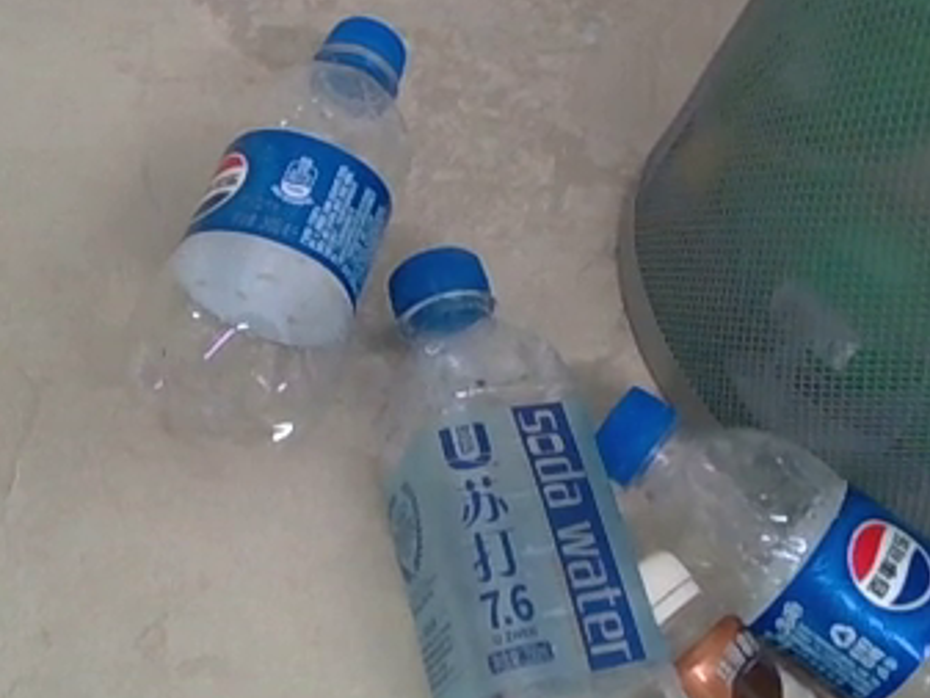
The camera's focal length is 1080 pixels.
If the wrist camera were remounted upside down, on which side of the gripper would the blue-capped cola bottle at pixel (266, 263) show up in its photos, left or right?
right
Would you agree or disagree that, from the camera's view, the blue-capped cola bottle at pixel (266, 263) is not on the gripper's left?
disagree
